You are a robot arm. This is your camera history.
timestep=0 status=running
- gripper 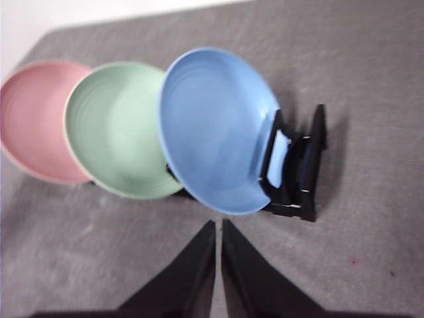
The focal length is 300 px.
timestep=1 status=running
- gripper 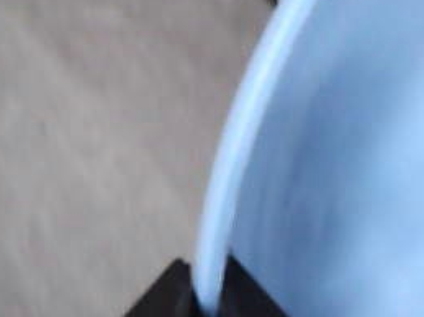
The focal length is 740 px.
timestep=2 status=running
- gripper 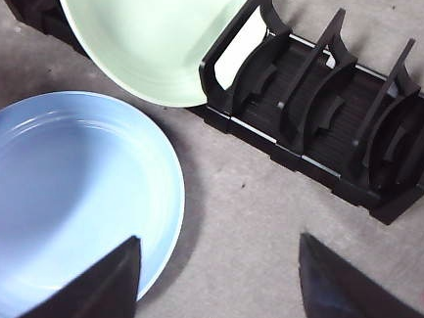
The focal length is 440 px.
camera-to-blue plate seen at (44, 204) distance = 36.2 centimeters
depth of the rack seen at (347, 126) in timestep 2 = 37.9 centimeters
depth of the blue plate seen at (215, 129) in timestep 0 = 36.4 centimeters
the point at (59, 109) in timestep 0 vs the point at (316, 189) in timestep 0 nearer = the point at (316, 189) in timestep 0
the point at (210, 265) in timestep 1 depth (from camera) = 10.8 centimeters
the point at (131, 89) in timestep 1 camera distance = 39.0 centimeters
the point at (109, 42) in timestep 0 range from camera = 76.6 centimeters
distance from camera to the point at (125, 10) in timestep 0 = 81.5 centimeters
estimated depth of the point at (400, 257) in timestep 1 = 16.2 centimeters
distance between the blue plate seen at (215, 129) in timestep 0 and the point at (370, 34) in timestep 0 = 33.1 centimeters
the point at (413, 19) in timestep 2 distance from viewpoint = 42.7 centimeters
